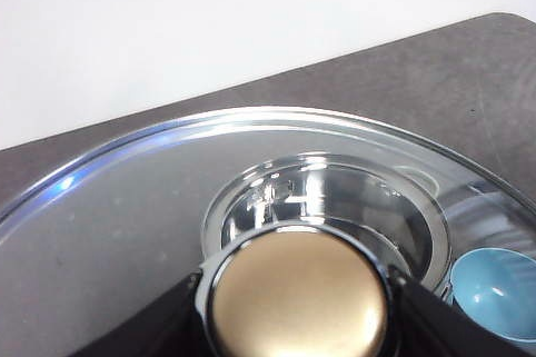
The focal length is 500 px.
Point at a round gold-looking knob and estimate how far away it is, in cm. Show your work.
Pixel: (299, 303)
Edge pixels: (211, 309), (386, 316)
Size in the image = √((386 - 211)² + (316 - 309)²) = 175 px
Actual size ≈ 3.5 cm
Distance = focal length · actual size / size in the image = 500 · 3.5 / 175 = 10.0 cm
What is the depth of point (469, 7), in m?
1.131
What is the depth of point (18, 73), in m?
0.759
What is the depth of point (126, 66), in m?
0.836
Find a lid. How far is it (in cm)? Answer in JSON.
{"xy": [101, 236], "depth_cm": 19.1}
